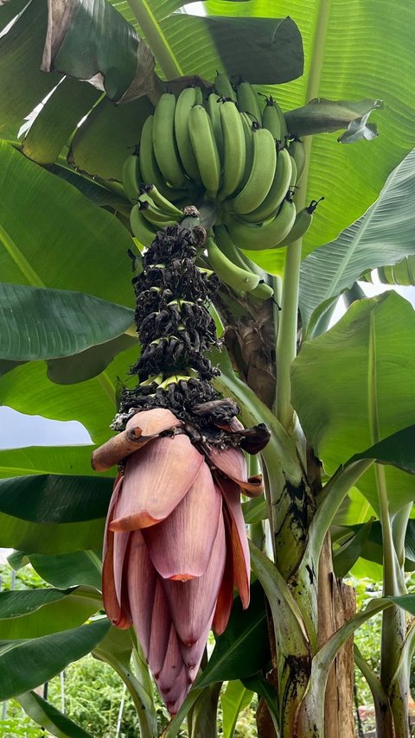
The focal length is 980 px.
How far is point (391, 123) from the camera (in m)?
1.899
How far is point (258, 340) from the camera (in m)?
1.898
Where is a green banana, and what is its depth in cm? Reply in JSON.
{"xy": [232, 149], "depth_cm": 158.8}
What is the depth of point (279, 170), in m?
1.664
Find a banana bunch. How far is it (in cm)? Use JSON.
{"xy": [221, 174], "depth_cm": 161.2}
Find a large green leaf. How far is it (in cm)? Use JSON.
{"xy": [237, 46], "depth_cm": 173.0}
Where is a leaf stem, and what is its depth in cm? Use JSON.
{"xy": [287, 335], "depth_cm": 185.2}
